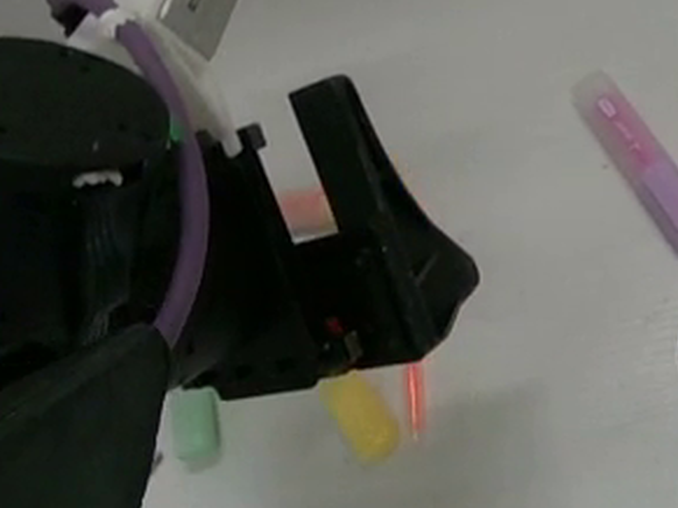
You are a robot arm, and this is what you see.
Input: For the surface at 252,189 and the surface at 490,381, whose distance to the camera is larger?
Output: the surface at 490,381
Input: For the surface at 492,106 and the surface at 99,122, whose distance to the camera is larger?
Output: the surface at 492,106
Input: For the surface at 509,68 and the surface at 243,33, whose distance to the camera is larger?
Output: the surface at 243,33
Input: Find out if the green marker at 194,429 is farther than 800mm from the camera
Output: no
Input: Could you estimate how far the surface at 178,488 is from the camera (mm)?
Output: about 524mm
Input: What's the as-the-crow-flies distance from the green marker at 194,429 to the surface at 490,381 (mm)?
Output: about 169mm
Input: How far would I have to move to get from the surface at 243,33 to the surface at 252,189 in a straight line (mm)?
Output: about 372mm
